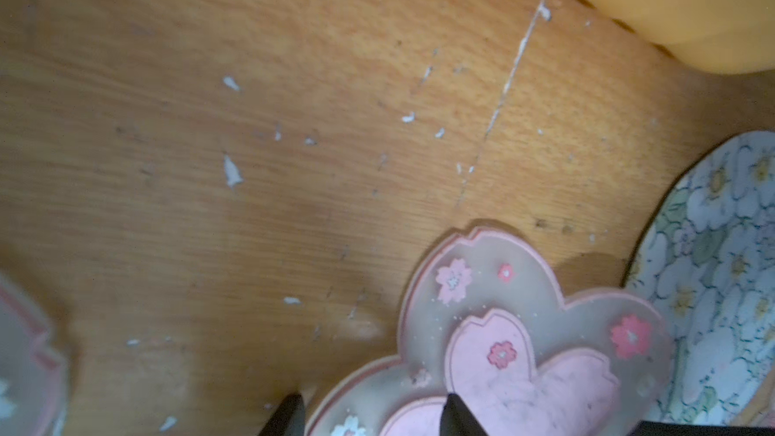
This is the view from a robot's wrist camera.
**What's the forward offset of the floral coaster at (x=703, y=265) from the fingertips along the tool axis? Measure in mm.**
To be level with the floral coaster at (x=703, y=265), the gripper must still advance 68 mm.

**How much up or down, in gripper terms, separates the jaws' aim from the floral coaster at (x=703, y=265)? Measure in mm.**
Seen from the wrist camera, the floral coaster at (x=703, y=265) sits off the gripper axis vertically, at 8 mm up.

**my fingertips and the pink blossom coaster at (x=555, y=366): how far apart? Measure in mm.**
The distance separating the pink blossom coaster at (x=555, y=366) from the fingertips is 88 mm.

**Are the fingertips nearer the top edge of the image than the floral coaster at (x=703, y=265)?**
No.

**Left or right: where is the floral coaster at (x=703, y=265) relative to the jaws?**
Relative to my fingers, the floral coaster at (x=703, y=265) is on my right.

